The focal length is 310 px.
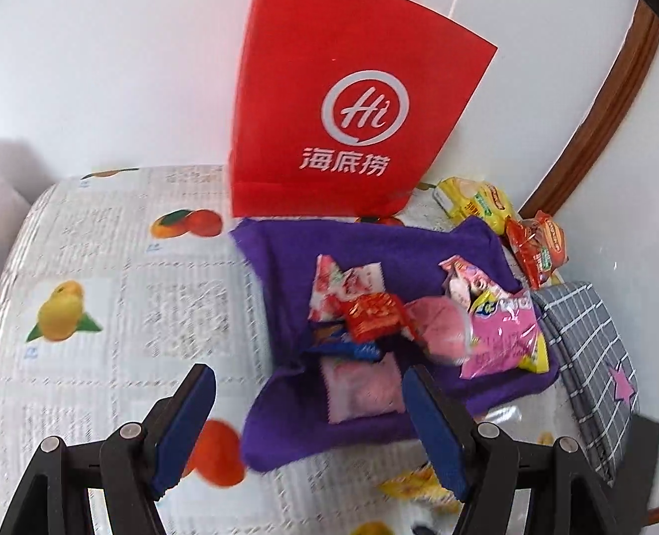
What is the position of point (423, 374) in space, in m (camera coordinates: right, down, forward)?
(0.034, 0.037, 0.101)

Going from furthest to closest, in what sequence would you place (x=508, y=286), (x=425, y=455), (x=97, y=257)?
(x=508, y=286) > (x=97, y=257) > (x=425, y=455)

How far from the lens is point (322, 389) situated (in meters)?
0.22

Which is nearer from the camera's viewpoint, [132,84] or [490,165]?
[132,84]

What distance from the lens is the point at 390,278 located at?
1.103 ft

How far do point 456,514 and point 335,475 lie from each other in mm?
126

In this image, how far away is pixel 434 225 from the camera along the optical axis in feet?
1.45

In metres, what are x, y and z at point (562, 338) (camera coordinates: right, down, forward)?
(0.335, 0.092, 0.335)

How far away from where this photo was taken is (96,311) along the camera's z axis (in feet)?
0.71

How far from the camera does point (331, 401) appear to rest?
8.21 inches

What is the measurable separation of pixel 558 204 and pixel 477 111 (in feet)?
1.24

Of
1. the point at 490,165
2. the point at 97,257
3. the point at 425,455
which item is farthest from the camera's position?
the point at 490,165

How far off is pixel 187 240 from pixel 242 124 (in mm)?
134

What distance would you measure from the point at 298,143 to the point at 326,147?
1.13 inches

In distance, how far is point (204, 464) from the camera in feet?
0.57

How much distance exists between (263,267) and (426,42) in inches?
9.91

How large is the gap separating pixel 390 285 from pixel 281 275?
0.391ft

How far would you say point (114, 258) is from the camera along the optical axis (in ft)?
0.84

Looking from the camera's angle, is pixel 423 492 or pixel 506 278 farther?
pixel 506 278

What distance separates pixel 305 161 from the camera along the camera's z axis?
296 mm

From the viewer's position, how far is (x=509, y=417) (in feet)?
0.88

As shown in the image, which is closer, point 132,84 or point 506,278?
point 132,84

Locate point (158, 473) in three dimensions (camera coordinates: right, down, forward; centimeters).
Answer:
(-4.2, 5.1, 5.4)
